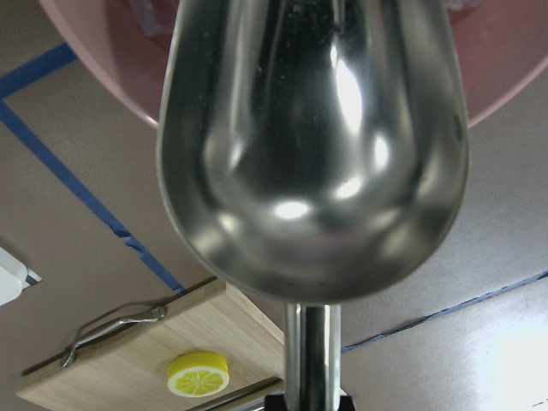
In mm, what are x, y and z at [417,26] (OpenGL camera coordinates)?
(37, 47, -104)

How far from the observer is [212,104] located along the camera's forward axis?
0.104 metres

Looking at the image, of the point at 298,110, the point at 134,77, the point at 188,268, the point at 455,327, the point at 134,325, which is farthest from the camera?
the point at 455,327

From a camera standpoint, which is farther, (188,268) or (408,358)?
(408,358)

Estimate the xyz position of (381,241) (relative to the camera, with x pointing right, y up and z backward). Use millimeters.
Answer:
(28, -10, -105)

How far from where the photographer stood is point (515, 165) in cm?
31.7

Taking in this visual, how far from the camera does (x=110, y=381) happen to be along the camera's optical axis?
0.386 metres

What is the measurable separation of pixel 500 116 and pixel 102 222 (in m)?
0.297

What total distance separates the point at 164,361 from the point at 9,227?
0.189 metres

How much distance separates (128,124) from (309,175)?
0.586 ft

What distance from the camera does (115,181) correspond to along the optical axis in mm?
266

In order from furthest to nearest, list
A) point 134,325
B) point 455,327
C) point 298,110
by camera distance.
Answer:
1. point 455,327
2. point 134,325
3. point 298,110

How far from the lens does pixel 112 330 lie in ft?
1.149

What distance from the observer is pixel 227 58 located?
10.2 cm

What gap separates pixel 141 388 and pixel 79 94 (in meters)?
0.308

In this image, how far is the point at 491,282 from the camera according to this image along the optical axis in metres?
0.417

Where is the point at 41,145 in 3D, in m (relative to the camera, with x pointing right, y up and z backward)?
(-0.143, 0.036, -0.242)

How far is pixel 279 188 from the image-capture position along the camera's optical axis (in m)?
0.101

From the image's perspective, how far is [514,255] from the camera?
39.5 cm

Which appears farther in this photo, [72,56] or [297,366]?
[72,56]

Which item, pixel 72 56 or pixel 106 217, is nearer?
pixel 72 56

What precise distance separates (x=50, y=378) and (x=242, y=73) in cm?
38.8

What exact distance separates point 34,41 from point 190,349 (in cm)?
28.4
